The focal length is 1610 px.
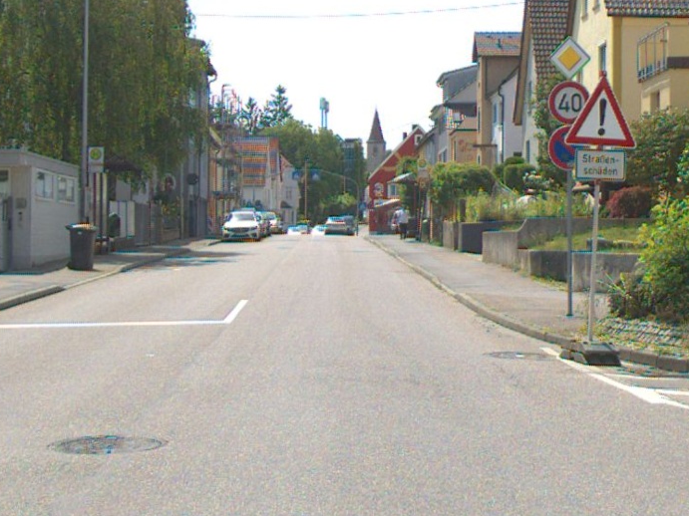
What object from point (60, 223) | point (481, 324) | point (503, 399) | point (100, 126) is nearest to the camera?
point (503, 399)

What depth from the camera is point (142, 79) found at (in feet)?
163

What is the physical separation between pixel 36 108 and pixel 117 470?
4027 centimetres

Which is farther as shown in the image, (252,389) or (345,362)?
(345,362)

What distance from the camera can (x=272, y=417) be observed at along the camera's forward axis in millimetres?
11653

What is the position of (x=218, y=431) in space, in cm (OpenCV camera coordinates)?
(-84, 111, 1097)

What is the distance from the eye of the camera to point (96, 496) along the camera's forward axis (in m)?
8.58

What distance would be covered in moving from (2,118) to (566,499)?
144 feet

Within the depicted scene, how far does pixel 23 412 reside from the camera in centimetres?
1231

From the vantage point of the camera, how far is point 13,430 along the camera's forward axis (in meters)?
11.2

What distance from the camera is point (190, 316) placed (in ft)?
77.2

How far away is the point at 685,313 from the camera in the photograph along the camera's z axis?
17.8 meters

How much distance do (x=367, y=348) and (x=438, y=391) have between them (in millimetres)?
4491

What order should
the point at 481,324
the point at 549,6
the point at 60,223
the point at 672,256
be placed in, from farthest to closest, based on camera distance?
1. the point at 549,6
2. the point at 60,223
3. the point at 481,324
4. the point at 672,256

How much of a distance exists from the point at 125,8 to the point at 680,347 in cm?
3645

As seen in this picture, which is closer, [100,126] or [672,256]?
[672,256]

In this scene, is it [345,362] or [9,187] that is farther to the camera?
[9,187]

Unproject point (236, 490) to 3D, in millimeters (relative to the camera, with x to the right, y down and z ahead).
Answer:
(-584, 1207, 8878)

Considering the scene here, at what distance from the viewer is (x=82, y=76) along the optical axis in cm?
4910

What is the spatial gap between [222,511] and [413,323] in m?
14.4

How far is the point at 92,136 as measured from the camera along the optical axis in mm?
50483

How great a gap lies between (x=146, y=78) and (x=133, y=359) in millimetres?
34182

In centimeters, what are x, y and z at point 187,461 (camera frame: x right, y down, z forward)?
(-92, 115, 965)
